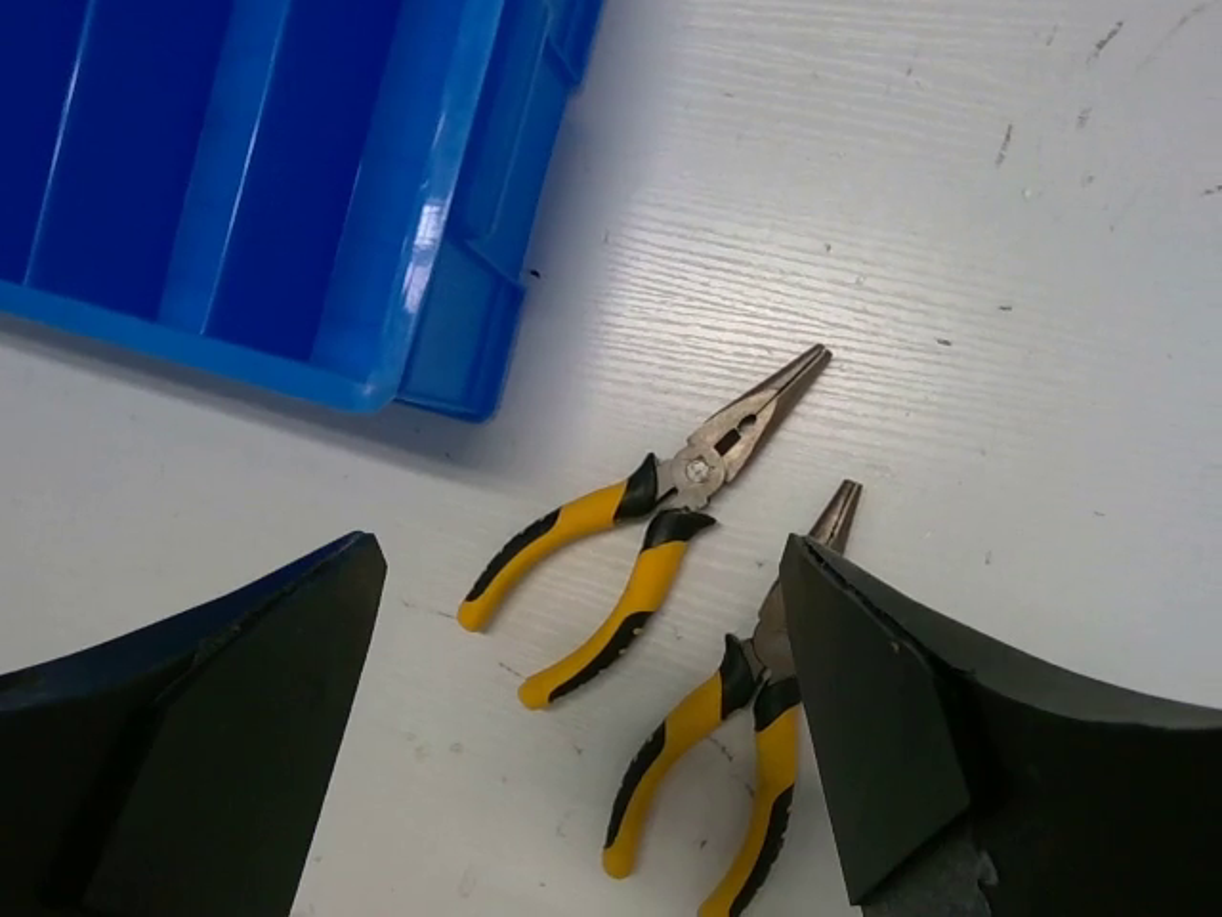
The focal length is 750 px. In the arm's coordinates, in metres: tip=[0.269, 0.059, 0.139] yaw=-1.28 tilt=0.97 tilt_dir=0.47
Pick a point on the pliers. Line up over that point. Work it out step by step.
Pliers: pixel (684, 482)
Where the gripper would land: (679, 537)
Error right in the image ≈ 0.001 m
Error up in the image ≈ 0.020 m
Image right, in the arm's axes = (cos(yaw), sin(yaw)) = (cos(-1.28), sin(-1.28)) = (0.287, -0.958)
Image up, in the arm's axes = (-sin(yaw), cos(yaw)) = (0.958, 0.287)
Move = error right * image right + error up * image up = 0.001 * (0.287, -0.958) + 0.020 * (0.958, 0.287) = (0.019, 0.005) m
Goal = tip + move = (0.269, 0.059) + (0.019, 0.005) = (0.288, 0.064) m
Length of the move = sqrt(0.019^2 + 0.005^2) = 0.01965 m
Already lined up (within 0.02 m)? 0.01965 < 0.02, so yes
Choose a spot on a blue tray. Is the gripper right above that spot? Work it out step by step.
Blue tray: pixel (277, 195)
Where the gripper would land: (679, 537)
Error right in the image ≈ -0.149 m
Error up in the image ≈ 0.126 m
Image right, in the arm's axes = (cos(yaw), sin(yaw)) = (cos(-1.28), sin(-1.28)) = (0.287, -0.958)
Image up, in the arm's axes = (-sin(yaw), cos(yaw)) = (0.958, 0.287)
Move = error right * image right + error up * image up = -0.149 * (0.287, -0.958) + 0.126 * (0.958, 0.287) = (0.078, 0.179) m
Goal = tip + move = (0.269, 0.059) + (0.078, 0.179) = (0.347, 0.238) m
Length of the move = sqrt(0.078^2 + 0.179^2) = 0.195 m
Lined up (within 0.02 m)? 0.195 >= 0.02, so no
